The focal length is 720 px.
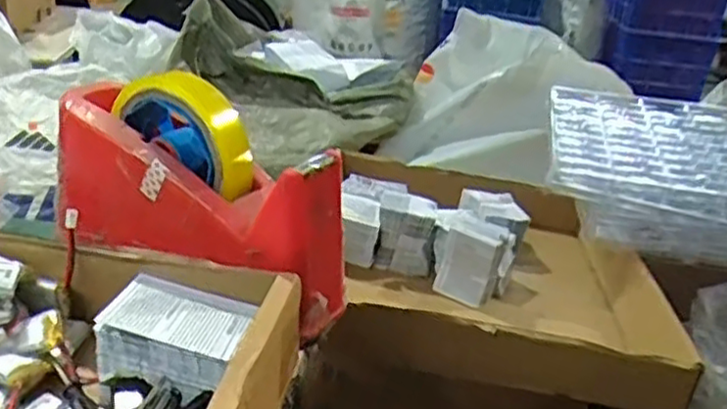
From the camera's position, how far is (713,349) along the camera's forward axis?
74.4cm

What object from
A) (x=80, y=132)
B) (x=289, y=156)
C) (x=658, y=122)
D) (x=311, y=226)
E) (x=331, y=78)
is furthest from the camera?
(x=331, y=78)

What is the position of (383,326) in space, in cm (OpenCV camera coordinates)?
(1.7, 10.6, 62.3)

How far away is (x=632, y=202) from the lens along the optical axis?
0.775 metres

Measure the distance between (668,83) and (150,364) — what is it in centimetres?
248.4

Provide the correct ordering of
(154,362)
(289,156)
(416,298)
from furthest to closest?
(289,156), (416,298), (154,362)

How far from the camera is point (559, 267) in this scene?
882 millimetres

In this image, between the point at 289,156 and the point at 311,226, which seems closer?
the point at 311,226

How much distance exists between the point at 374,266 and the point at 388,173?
0.206 metres

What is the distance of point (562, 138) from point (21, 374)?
700mm

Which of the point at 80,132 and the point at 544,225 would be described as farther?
the point at 544,225

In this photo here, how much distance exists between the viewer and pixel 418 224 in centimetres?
77.4

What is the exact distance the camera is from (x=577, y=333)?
0.731 meters

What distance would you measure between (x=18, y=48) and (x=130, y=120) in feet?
4.156

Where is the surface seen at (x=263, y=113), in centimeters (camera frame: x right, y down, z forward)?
(-18.5, -16.8, 131.9)

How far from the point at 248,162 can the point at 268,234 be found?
55mm

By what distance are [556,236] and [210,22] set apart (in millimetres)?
742

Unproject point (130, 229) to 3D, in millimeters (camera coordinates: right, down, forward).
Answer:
(-139, 15, 430)

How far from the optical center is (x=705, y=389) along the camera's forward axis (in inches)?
28.91

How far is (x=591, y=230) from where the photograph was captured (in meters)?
0.806

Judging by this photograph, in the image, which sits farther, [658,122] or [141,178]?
[658,122]

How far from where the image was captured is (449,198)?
0.942 meters

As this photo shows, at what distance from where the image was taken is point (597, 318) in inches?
29.61
